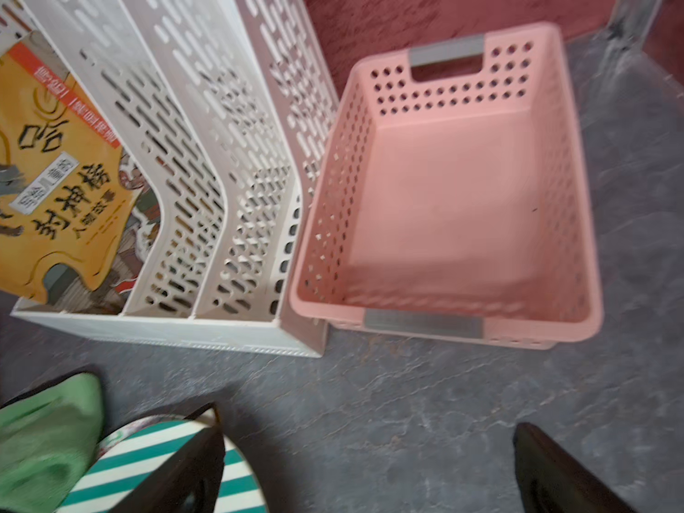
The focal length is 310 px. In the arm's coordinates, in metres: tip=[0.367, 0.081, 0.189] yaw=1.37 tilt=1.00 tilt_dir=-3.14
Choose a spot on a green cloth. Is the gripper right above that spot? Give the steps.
Green cloth: pixel (16, 470)
Spot straight below the gripper: (433, 451)
Offset right in the image ~ -0.364 m
Offset up in the image ~ -0.019 m
Image right, in the arm's axes = (cos(yaw), sin(yaw)) = (cos(1.37), sin(1.37)) = (0.199, 0.980)
Image up, in the arm's axes = (-sin(yaw), cos(yaw)) = (-0.980, 0.199)
Move = offset right * image right + offset up * image up = -0.364 * (0.199, 0.980) + (-0.019) * (-0.980, 0.199) = (-0.054, -0.361) m
Goal = tip + move = (0.367, 0.081) + (-0.054, -0.361) = (0.313, -0.280) m
Length of the move = sqrt((-0.054)**2 + (-0.361)**2) = 0.365 m
Lined up (within 0.02 m)? 0.365 >= 0.02, so no
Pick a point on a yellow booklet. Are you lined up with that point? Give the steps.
Yellow booklet: pixel (40, 193)
Spot straight below the gripper: (433, 451)
Offset right in the image ~ -0.290 m
Offset up in the image ~ 0.174 m
Image right, in the arm's axes = (cos(yaw), sin(yaw)) = (cos(1.37), sin(1.37)) = (0.199, 0.980)
Image up, in the arm's axes = (-sin(yaw), cos(yaw)) = (-0.980, 0.199)
Move = offset right * image right + offset up * image up = -0.290 * (0.199, 0.980) + 0.174 * (-0.980, 0.199) = (-0.228, -0.250) m
Goal = tip + move = (0.367, 0.081) + (-0.228, -0.250) = (0.139, -0.169) m
Length of the move = sqrt((-0.228)**2 + (-0.250)**2) = 0.338 m
Lined up (within 0.02 m)? 0.338 >= 0.02, so no
